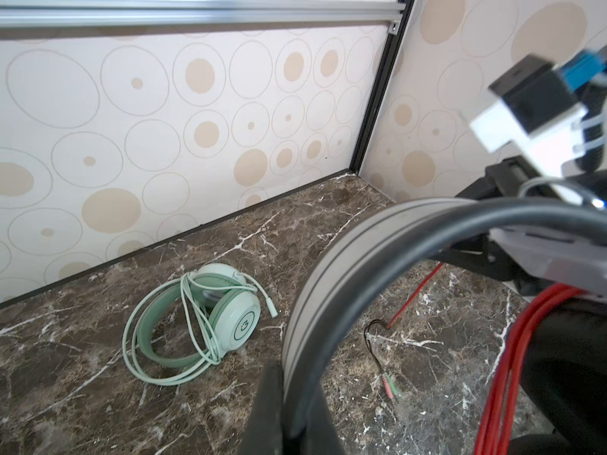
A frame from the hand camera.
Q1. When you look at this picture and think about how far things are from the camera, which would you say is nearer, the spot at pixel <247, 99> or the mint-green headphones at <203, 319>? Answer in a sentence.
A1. The mint-green headphones at <203, 319> is in front.

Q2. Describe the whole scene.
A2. Mint-green headphones with their cable wrapped around them lie on a dark brown marbled surface with pale veins, in front of light panels patterned with circles. A curved gray and black part fills much of the foreground, with red cables and blurry black and white hardware on the right. A thin red and black wire lies on the surface beyond it.

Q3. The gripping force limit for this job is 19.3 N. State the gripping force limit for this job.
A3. 19.3 N

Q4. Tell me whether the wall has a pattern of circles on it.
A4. Yes, it does.

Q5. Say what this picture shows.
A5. A wrist or gripper camera looks past a curved dark gripper part at pale green headphones with a coiled cable on a dark marbled surface.

